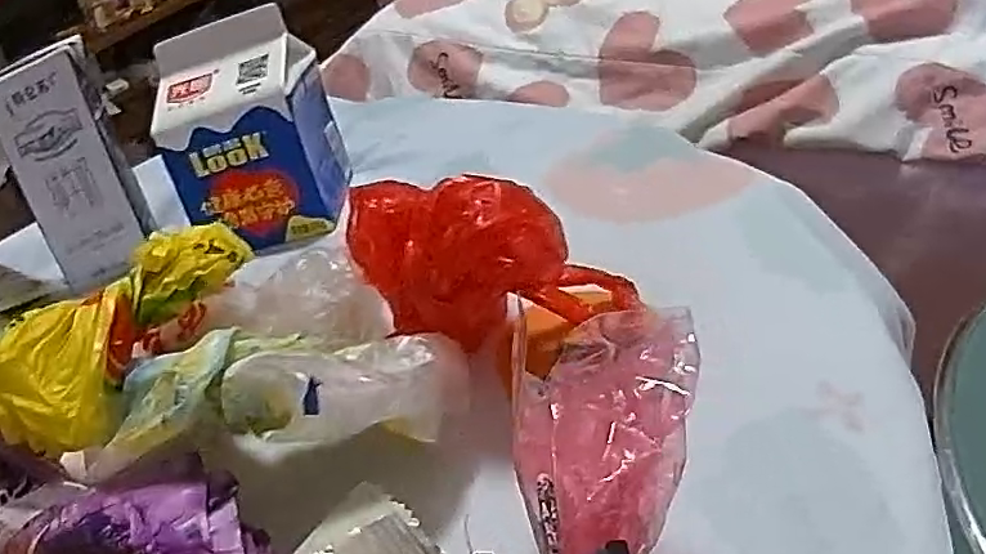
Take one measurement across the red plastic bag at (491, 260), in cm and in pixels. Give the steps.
True span ~ 4.2 cm
Edge pixels: (487, 178), (496, 329)
Span in pixels = sqrt((496 - 487)**2 + (329 - 178)**2) = 151 px
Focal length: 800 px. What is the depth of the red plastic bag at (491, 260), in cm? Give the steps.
Depth = focal length * true span / span in pixels = 800 * 4.2 / 151 = 22.3 cm
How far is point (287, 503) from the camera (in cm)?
22.5
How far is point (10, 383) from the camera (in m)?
0.202
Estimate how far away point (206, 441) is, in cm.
20.5
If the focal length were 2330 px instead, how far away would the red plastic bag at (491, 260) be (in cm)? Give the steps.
Depth = focal length * true span / span in pixels = 2330 * 4.2 / 151 = 64.8 cm
